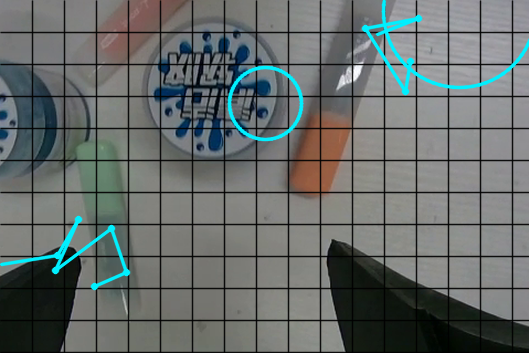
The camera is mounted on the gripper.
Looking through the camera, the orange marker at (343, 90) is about 23.9 centimetres away.
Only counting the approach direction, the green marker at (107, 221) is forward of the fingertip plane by 8.4 centimetres.
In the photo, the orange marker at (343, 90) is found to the right of the gripper.
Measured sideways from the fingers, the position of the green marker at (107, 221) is 6.4 centimetres left.
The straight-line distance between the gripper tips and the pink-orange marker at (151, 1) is 16.6 centimetres.
